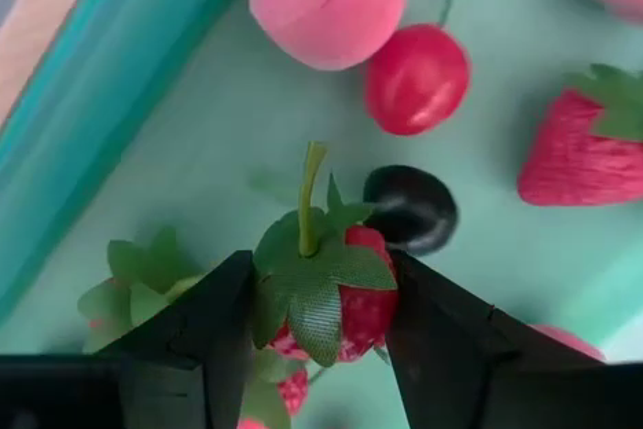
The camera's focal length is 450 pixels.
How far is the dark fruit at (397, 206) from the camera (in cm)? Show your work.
Actual span ≈ 2.6 cm
Edge pixels: (363, 197), (457, 223)
Apparent span = √((457 − 363)² + (223 − 197)²) = 98 px
Distance from the camera = focal length × actual span ÷ apparent span = 450 × 2.6 ÷ 98 = 11.9 cm
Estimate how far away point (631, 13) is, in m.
0.107
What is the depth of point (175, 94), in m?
0.123
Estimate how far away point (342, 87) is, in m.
0.124
